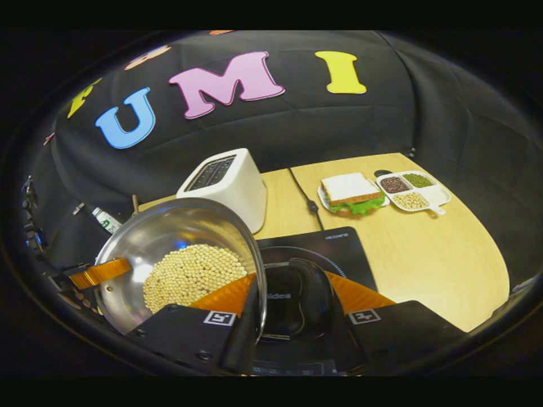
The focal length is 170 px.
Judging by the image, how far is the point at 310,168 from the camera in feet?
1.60

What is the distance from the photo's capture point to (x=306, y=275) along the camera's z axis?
11.4cm

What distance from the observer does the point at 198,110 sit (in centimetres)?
45.0

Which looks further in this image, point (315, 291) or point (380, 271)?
point (380, 271)

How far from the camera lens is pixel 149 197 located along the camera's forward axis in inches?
27.50

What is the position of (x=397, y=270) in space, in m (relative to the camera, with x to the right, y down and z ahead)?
(0.180, 0.107, 0.176)

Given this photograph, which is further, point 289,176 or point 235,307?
point 289,176

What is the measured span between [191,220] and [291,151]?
1.609ft

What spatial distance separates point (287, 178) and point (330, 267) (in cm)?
32.3

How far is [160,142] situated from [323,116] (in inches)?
24.46

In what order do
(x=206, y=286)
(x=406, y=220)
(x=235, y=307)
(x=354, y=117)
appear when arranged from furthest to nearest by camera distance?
(x=354, y=117)
(x=406, y=220)
(x=206, y=286)
(x=235, y=307)

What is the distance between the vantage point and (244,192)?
0.29 metres

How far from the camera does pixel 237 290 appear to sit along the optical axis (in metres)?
0.10

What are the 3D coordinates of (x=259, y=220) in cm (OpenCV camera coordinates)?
(-2.3, 3.6, 33.2)

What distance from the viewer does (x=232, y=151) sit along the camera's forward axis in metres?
0.39

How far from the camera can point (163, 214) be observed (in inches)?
8.02

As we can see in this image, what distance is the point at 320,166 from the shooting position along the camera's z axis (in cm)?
48.1

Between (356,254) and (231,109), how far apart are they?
22.39 inches

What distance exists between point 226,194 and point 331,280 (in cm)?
20.6

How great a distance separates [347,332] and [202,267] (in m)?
0.19

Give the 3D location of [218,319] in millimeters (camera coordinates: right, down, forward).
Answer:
(-28, 61, 59)

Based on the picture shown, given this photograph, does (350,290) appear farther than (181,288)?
No

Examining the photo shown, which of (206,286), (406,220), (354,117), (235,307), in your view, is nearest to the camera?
(235,307)
